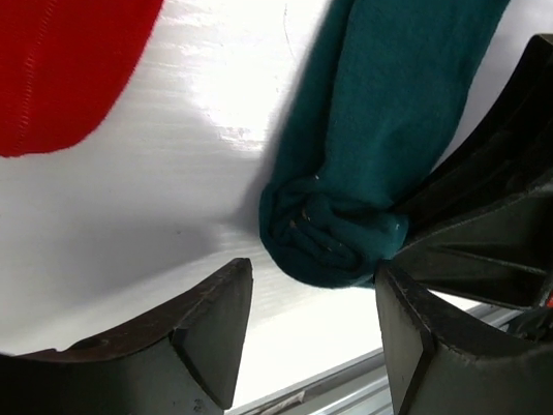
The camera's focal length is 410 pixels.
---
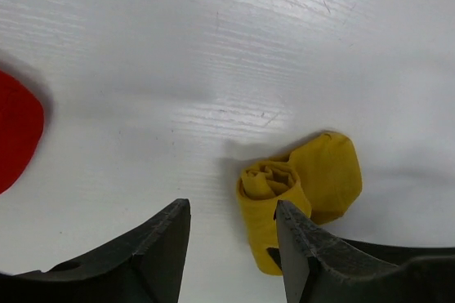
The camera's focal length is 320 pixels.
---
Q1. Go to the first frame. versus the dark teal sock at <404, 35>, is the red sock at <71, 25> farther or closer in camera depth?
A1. closer

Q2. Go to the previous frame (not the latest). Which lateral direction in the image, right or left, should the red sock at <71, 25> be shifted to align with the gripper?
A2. right

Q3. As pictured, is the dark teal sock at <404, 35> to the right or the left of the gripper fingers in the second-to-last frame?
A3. right

